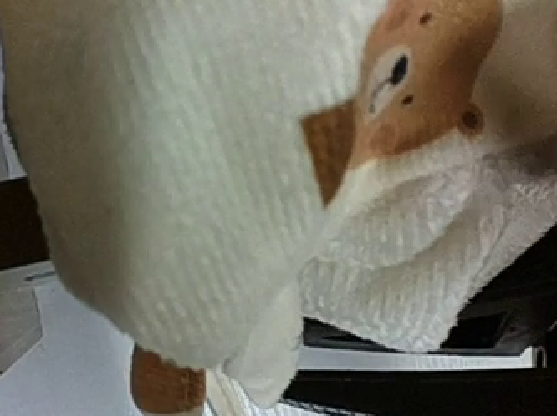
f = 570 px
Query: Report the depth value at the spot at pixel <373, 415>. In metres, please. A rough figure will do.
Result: Approx. 0.11 metres
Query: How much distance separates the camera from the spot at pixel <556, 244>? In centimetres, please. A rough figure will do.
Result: Approx. 11 centimetres
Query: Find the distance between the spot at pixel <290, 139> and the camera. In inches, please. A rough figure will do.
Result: Approx. 2 inches
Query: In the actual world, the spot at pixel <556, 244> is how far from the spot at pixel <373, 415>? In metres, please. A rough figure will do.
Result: Approx. 0.05 metres
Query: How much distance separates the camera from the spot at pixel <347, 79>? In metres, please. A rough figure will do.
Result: Approx. 0.05 metres
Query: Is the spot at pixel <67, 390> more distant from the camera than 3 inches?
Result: Yes
